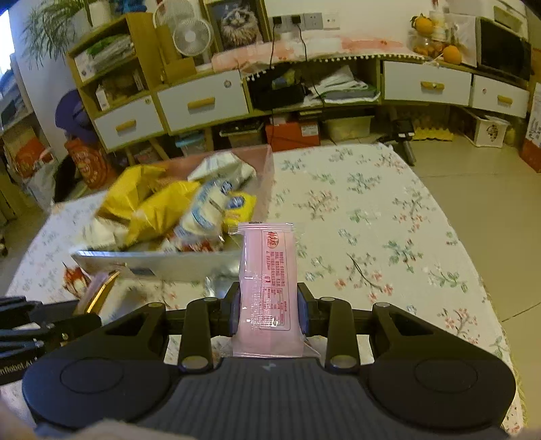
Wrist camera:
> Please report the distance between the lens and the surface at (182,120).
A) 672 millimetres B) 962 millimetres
B) 962 millimetres
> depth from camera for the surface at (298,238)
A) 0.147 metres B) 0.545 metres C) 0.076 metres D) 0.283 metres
D) 0.283 metres
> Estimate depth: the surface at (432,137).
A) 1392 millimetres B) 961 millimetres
B) 961 millimetres
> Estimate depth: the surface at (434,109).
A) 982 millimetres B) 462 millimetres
A) 982 millimetres
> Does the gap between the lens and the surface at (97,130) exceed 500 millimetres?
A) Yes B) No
A) Yes
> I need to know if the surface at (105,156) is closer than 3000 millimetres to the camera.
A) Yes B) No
A) Yes
